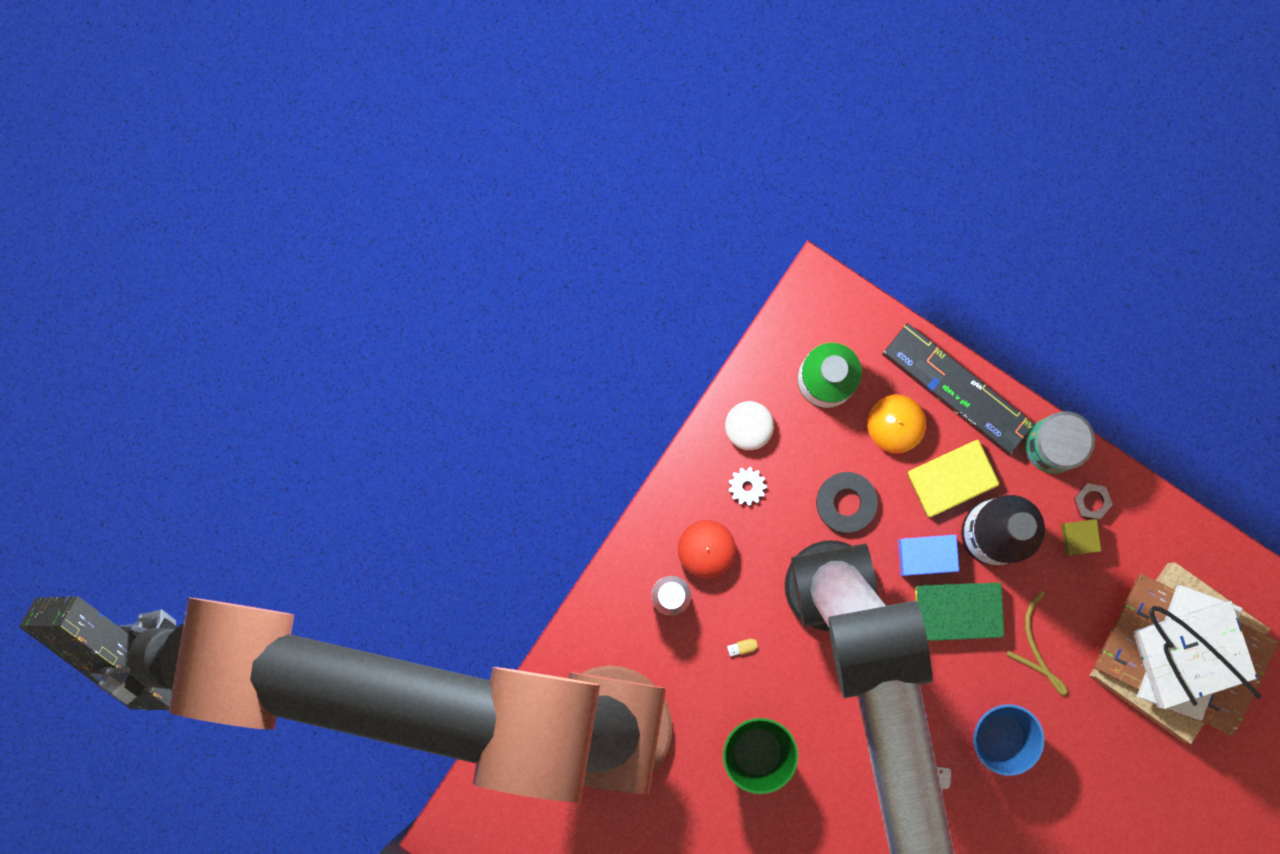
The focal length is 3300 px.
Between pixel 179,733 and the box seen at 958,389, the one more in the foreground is the box seen at 958,389.
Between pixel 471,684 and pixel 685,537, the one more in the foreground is pixel 471,684.
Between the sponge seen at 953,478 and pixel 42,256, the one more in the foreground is the sponge seen at 953,478.
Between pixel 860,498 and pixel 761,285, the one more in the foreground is pixel 860,498.
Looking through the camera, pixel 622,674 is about 3.83 m away.
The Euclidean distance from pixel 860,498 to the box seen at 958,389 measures 0.17 m.
